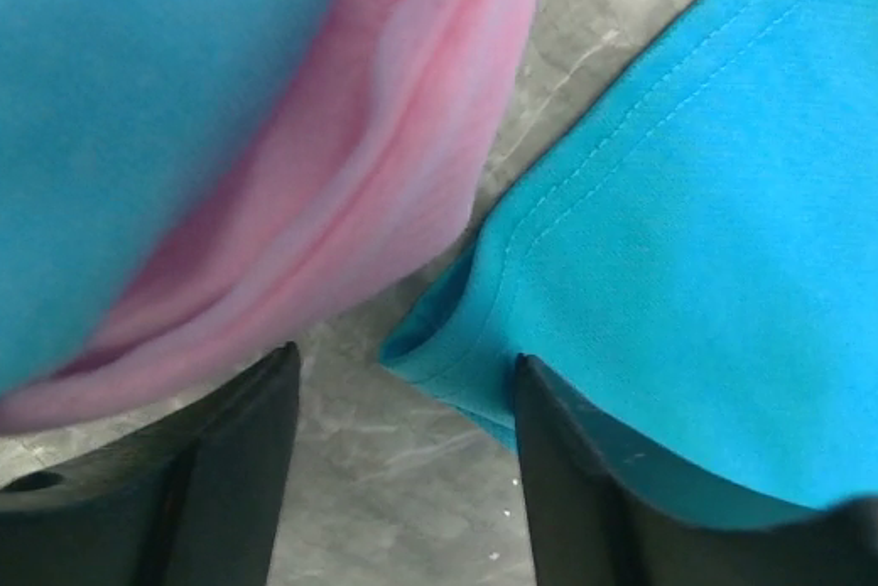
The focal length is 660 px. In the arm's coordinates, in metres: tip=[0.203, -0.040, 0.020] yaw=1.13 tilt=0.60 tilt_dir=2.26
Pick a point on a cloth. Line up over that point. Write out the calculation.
Cloth: at (735, 257)
Spot straight below the gripper: (395, 347)
Gap right in the picture ≈ 0.092 m
Gap up in the picture ≈ 0.016 m
Picture right, in the arm's axes = (cos(yaw), sin(yaw)) = (cos(1.13), sin(1.13)) = (0.427, 0.904)
Picture up, in the arm's axes = (-sin(yaw), cos(yaw)) = (-0.904, 0.427)
Move = gap right × picture right + gap up × picture up = 0.092 × (0.427, 0.904) + 0.016 × (-0.904, 0.427) = (0.025, 0.090) m
New position = tip + move = (0.203, -0.040) + (0.025, 0.090) = (0.228, 0.050) m
Distance to move = √(0.025² + 0.090²) = 0.093 m
Lined up before the move (within 0.02 m)? 0.093 ≥ 0.02, so no
